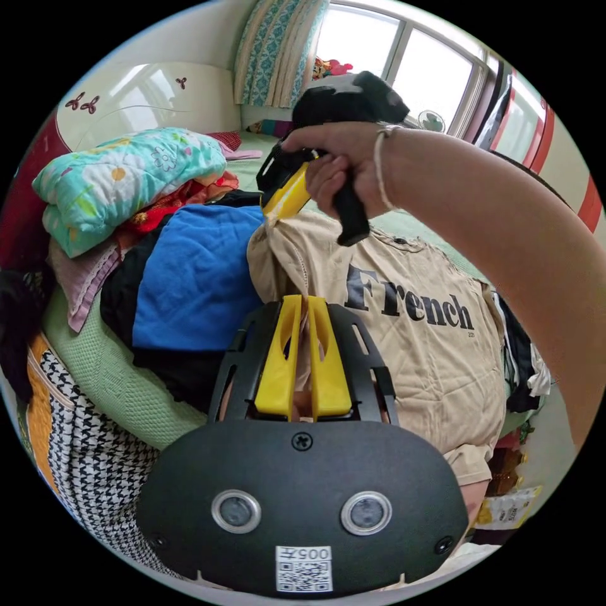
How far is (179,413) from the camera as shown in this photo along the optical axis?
16.6cm

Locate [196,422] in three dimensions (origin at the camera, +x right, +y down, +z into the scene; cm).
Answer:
(-13.7, 14.4, 16.7)

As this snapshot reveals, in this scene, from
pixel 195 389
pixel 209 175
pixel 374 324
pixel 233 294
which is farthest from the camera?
pixel 209 175

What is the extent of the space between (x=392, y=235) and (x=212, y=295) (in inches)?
17.49

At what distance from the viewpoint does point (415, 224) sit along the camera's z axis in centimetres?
53.3

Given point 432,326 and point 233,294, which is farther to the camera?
point 432,326

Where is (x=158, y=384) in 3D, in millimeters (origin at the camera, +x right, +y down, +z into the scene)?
(-195, 102, 171)

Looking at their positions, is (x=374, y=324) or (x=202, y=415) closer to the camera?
(x=202, y=415)

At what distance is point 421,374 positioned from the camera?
24.6 cm

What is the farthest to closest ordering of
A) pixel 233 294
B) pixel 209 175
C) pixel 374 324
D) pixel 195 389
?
pixel 209 175
pixel 374 324
pixel 233 294
pixel 195 389

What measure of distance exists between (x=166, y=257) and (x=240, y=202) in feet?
0.73

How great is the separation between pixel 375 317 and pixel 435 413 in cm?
19.9

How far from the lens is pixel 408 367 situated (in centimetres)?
24.9

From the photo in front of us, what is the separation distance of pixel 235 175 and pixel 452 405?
2.738ft

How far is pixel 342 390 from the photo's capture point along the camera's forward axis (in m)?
0.07

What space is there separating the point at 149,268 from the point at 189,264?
0.06 m

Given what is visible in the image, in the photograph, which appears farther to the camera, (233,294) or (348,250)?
(348,250)

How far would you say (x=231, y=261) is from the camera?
0.22m

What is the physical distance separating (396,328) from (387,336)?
24mm

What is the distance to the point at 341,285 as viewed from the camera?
0.24 meters

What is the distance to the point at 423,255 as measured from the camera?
413mm

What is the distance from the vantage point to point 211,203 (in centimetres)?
33.5

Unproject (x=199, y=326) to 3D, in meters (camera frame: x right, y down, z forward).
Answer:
(-0.123, 0.022, 0.182)
